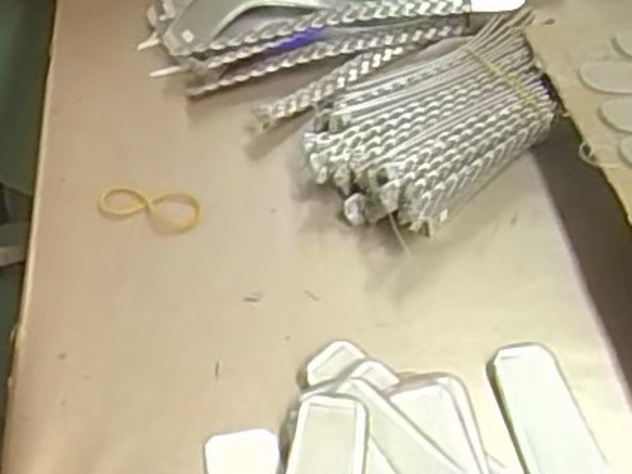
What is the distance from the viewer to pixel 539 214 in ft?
1.400

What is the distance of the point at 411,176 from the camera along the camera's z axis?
40.4cm

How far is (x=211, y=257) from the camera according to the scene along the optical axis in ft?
1.337

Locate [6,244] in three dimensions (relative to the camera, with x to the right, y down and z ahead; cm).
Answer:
(-40.2, 0.9, 115.4)

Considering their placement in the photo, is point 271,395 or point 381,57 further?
point 381,57

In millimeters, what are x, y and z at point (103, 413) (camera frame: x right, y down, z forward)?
(-85, 71, 354)

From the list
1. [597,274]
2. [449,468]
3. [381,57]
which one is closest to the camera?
[449,468]

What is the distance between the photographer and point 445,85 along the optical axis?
44.7 centimetres

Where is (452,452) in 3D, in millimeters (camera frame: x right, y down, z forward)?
(51, 80, 322)

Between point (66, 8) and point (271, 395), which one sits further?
point (66, 8)

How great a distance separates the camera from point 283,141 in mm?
459

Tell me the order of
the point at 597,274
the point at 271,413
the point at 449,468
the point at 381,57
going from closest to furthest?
the point at 449,468, the point at 271,413, the point at 597,274, the point at 381,57

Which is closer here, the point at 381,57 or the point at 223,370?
the point at 223,370

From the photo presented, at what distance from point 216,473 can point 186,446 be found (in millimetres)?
17

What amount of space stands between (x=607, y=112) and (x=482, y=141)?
0.065 metres

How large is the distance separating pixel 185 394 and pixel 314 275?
8.2cm

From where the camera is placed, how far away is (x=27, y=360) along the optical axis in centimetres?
36.9

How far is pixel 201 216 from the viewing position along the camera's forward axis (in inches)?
16.67

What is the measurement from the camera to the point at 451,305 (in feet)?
1.285

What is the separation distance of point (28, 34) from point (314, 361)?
0.447m

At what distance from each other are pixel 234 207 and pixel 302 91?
0.082m

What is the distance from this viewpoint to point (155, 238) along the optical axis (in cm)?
41.4
